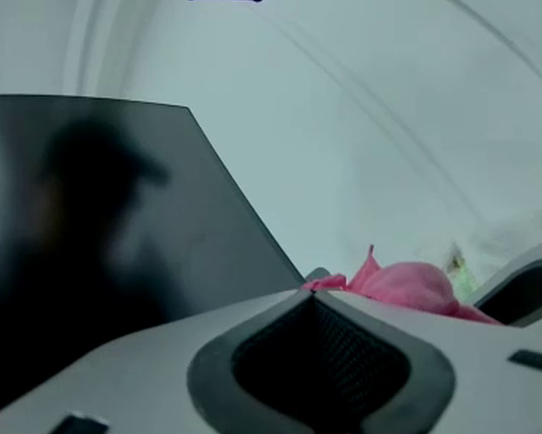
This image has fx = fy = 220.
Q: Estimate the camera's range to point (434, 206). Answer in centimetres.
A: 39.0 centimetres
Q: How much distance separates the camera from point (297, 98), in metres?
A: 0.545 metres
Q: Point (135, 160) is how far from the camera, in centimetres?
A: 13.7 centimetres
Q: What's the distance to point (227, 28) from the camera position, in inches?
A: 26.0 inches
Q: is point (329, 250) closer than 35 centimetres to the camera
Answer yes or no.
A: no
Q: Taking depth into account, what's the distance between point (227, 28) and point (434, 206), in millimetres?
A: 910 millimetres
